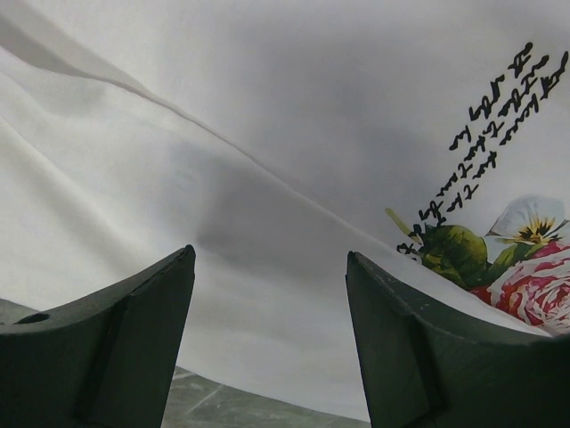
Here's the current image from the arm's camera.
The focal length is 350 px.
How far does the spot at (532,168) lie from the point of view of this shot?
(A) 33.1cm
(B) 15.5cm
(B) 15.5cm
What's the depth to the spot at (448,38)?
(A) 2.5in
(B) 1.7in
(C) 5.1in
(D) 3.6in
(C) 5.1in
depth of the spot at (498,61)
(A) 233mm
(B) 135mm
(B) 135mm
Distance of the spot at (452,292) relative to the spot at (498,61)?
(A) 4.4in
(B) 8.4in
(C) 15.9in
(A) 4.4in
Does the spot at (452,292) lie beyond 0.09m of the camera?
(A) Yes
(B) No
(A) Yes
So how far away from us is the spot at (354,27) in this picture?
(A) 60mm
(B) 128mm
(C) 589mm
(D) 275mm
(B) 128mm
